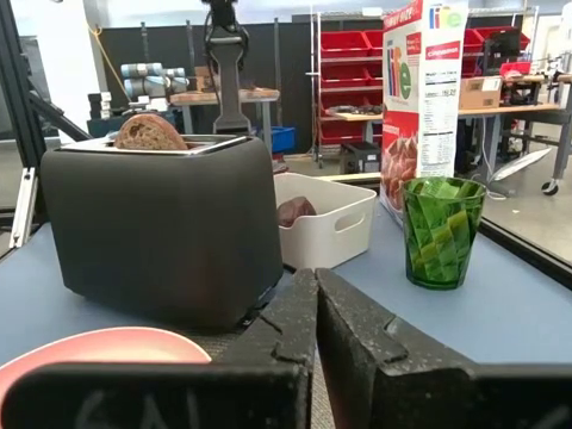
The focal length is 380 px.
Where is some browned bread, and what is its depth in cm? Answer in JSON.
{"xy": [147, 131], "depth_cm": 35.5}
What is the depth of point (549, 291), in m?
0.41
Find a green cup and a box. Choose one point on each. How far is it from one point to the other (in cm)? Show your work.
Green cup: at (443, 200), depth ≈ 38.8 cm
Box: at (480, 88), depth ≈ 296.3 cm
Difference across the image ≈ 174.2 cm
Depth difference = 296.3 - 38.8 = 257.5 cm
Distance = √(difference across the image² + depth difference²) = √(174.2² + 257.5²) = 310.9 cm
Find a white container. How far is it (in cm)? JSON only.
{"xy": [324, 240], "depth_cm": 45.9}
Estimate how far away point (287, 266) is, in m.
0.49
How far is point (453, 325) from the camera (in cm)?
36.5
